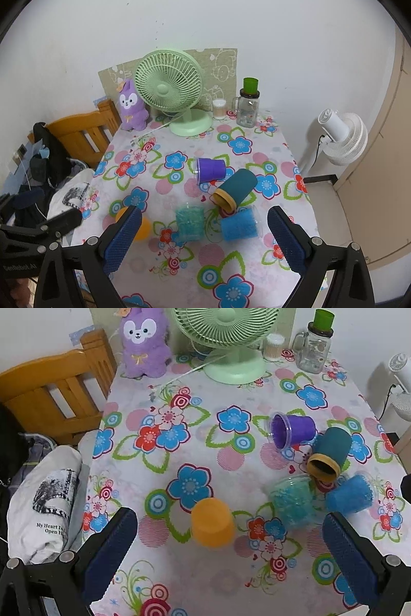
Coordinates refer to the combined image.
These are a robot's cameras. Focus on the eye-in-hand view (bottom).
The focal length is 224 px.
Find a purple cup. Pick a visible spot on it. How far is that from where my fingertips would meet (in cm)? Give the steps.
Where the fingertips would meet: pixel (227, 503), depth ≈ 13.1 cm
Purple cup: pixel (291, 430), depth ≈ 39.6 cm
Ahead = object depth − fingertip depth = 39.6 − 13.1 = 26.5 cm
Right of the fingertips ≈ 11.6 cm
Down from the fingertips ≈ -6.2 cm
Total distance = √(ahead² + right² + down²) = √(26.5² + 11.6² + (-6.2)²) = 29.6 cm
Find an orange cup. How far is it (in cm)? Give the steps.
Location: (212, 522)
Edge pixels: (191, 523), (234, 521)
Apparent size = √((234 − 191)² + (523 − 521)²) = 43 px
True size ≈ 5.8 cm
Depth = focal length × true size / apparent size = 224 × 5.8 / 43 = 30.2 cm
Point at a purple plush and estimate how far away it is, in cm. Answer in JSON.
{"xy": [144, 338], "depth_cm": 49.2}
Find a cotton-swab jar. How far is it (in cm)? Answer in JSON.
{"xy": [274, 347], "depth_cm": 58.9}
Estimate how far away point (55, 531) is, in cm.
38.9
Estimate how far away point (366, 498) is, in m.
0.323
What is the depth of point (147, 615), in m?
0.264
